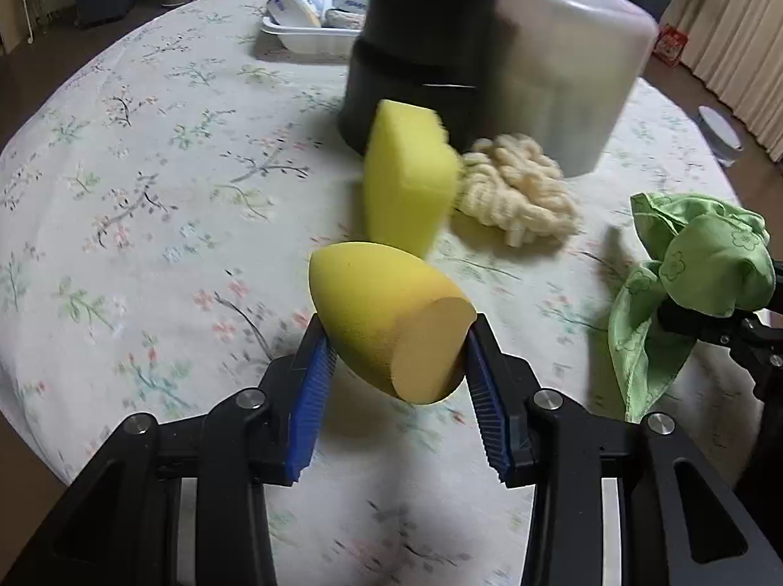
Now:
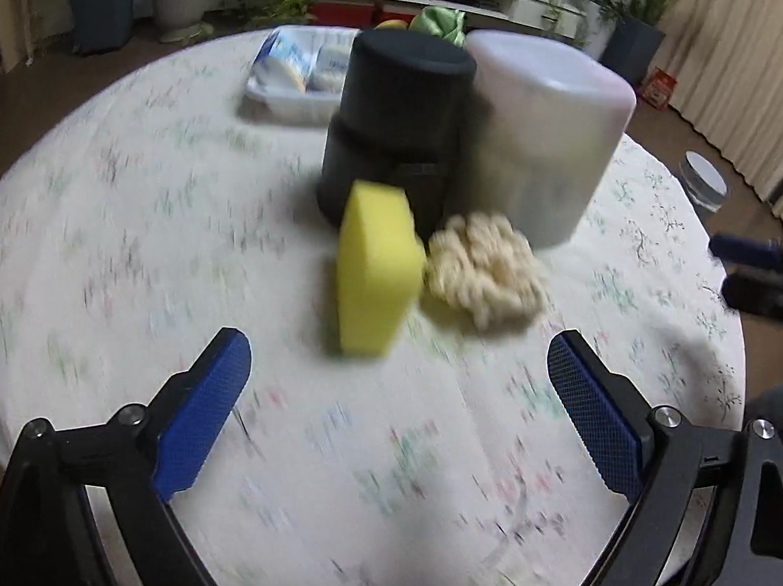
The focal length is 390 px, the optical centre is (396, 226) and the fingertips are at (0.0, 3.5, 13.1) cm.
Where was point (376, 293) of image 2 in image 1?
[410, 204]
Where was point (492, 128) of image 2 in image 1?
[516, 51]
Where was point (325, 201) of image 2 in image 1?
[348, 127]
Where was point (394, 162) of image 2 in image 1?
[419, 83]
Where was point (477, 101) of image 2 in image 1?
[501, 22]
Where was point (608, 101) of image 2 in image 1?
[631, 26]
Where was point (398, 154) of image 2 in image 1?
[424, 73]
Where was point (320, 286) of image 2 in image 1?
[346, 207]
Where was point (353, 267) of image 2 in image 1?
[384, 181]
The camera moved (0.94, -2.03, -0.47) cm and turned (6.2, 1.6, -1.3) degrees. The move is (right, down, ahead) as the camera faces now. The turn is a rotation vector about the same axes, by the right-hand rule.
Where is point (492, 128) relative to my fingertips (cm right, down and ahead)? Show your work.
In image 1: (516, 51)
Lens distortion: too large to triangulate
Depth: about 20.8 cm
Right of the camera: about 5.3 cm
Down from the camera: about -5.4 cm
Offset = (right, down, depth) - fingertips = (5.3, -5.4, 20.8) - (0.0, 3.5, 13.1) = (5.3, -8.9, 7.7) cm
Between the fingers? no
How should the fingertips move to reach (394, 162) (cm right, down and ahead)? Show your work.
In image 1: (419, 83)
Lens distortion: too large to triangulate
Depth: about 20.0 cm
Right of the camera = (x - centre x) * depth / focal length = (394 - 396) * 20.0 / 390 = -0.1 cm
Down from the camera = (y - centre y) * depth / focal length = (162 - 226) * 20.0 / 390 = -3.3 cm
Offset = (right, down, depth) - fingertips = (-0.1, -3.3, 20.0) - (0.0, 3.5, 13.1) = (-0.1, -6.8, 6.9) cm
Between the fingers? no
